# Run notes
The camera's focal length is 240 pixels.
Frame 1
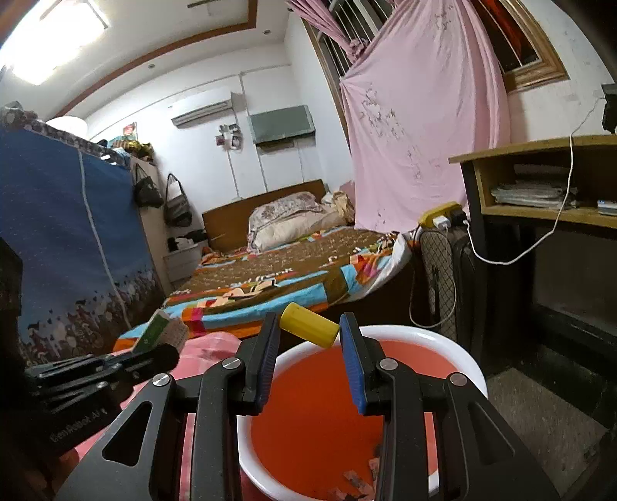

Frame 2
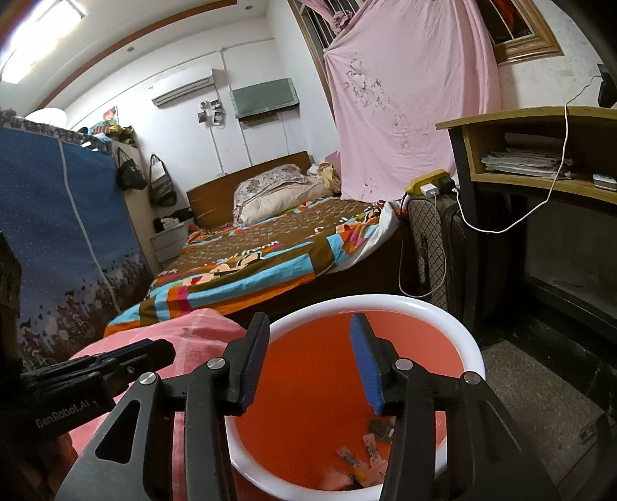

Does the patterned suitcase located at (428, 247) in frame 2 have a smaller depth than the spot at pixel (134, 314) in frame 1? Yep.
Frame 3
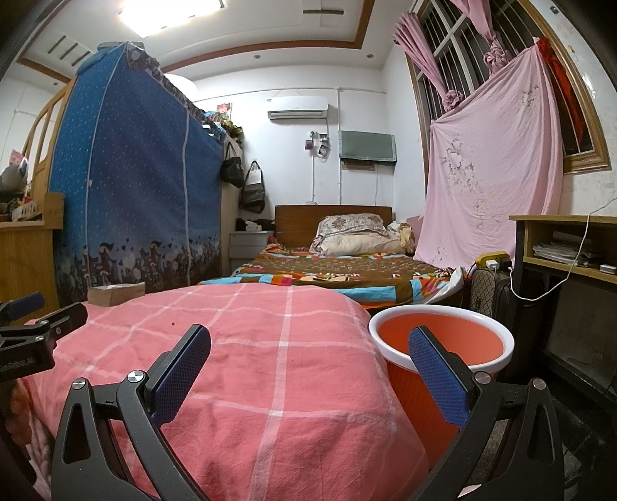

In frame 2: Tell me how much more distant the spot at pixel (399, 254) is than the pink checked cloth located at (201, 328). ~0.426 meters.
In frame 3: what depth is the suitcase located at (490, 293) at ~0.684 meters.
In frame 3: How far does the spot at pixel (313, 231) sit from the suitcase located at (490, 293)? ~2.156 meters.
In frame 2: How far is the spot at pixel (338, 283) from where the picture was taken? ~0.712 meters.
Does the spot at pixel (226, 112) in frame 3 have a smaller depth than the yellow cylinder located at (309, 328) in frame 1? Nope.
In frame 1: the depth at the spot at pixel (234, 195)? ~2.517 meters.
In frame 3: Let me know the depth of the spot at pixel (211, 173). ~1.772 meters.
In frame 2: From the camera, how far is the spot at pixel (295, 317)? ~0.319 meters.
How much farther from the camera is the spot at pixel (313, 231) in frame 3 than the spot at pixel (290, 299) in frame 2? 2.019 meters.
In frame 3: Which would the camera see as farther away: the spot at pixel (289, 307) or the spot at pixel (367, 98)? The spot at pixel (367, 98).
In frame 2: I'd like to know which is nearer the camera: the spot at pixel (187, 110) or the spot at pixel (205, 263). The spot at pixel (205, 263).
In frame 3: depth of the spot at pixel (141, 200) ~0.938 meters.
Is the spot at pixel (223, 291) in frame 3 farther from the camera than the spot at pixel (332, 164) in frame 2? Nope.
